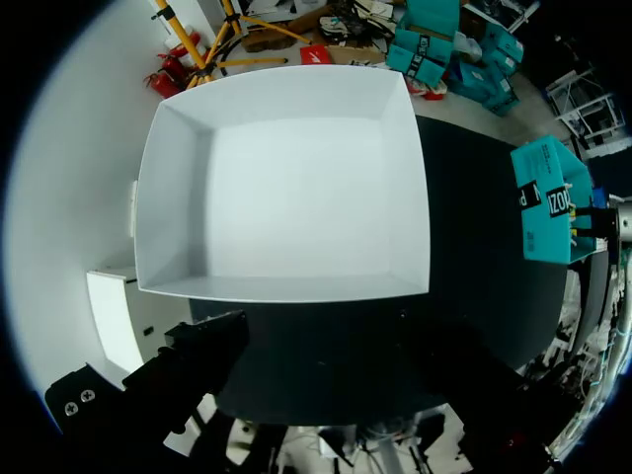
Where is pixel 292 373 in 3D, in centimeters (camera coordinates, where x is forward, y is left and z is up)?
(34.8, 5.6, -25.6)

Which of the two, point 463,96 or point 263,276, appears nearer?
point 263,276

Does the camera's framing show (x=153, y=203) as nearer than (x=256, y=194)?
Yes

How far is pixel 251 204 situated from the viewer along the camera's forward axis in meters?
0.34

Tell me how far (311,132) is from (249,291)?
0.941ft

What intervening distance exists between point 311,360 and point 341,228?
250 mm

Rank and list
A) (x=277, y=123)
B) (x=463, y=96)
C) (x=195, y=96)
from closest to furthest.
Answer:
(x=195, y=96), (x=277, y=123), (x=463, y=96)

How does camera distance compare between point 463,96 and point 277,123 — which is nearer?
point 277,123

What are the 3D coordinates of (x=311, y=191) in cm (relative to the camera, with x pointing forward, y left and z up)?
(34.3, 1.7, 8.6)

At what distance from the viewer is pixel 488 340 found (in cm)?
34.8

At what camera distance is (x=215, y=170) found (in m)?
0.34

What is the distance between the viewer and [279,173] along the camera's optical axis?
34.2cm

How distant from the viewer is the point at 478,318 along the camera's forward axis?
0.35m

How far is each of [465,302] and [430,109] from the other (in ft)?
4.44

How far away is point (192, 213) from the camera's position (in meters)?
0.34

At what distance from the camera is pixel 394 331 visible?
0.35 m

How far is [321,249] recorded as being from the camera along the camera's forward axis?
13.56 inches

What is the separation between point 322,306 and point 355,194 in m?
0.20

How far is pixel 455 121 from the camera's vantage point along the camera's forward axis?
3.552ft

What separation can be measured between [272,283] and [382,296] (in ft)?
0.52

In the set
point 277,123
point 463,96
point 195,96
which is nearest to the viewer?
point 195,96

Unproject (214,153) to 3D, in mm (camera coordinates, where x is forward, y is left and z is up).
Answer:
(342, 208, 173)

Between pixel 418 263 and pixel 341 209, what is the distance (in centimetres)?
16.2
